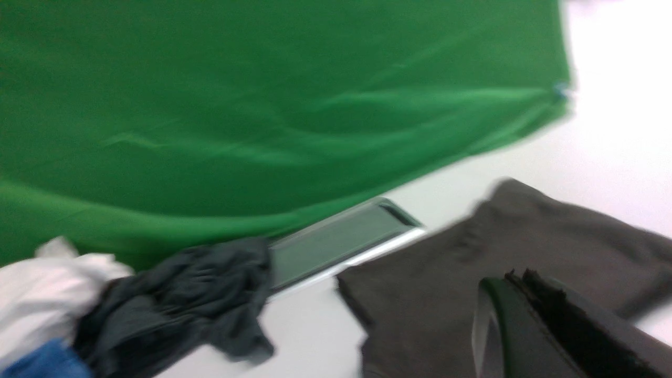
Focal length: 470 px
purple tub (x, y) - no purple tub in view
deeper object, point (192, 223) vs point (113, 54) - point (192, 223)
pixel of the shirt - (472, 252)
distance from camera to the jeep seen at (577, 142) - not in the image
